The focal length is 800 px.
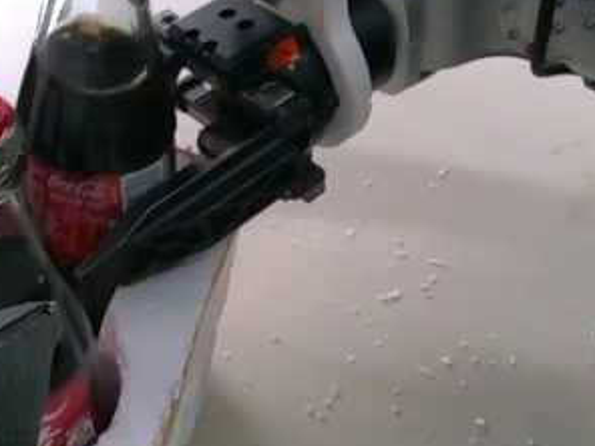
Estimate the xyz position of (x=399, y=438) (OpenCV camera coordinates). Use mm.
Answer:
(42, 90, 327)

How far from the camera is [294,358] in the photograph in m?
0.352

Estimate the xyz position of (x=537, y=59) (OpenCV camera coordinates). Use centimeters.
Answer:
(9.0, -6.1, 30.5)

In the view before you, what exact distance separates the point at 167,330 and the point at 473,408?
0.561 feet

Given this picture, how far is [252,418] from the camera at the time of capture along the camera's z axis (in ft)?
1.059

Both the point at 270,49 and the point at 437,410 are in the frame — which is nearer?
the point at 270,49

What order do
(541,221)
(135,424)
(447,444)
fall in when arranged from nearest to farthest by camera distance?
(135,424) → (447,444) → (541,221)

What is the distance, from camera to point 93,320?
0.239 metres

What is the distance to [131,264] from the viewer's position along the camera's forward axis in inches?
9.32

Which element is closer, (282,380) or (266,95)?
(266,95)

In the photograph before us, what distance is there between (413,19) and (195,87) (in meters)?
0.084

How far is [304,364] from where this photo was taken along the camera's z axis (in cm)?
35.0

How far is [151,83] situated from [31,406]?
0.491ft

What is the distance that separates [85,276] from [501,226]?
0.917 ft

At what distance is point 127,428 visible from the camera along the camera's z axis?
204mm

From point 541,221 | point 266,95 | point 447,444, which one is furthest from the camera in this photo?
point 541,221

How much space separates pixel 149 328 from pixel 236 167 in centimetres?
5.5

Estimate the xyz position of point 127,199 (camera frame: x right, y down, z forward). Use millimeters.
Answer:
(-50, -7, 234)

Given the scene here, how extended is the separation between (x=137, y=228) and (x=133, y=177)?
0.015 meters

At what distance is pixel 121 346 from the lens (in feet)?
0.734

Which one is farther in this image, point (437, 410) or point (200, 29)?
point (437, 410)

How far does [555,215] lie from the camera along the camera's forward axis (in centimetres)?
46.8

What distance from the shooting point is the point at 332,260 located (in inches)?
15.98
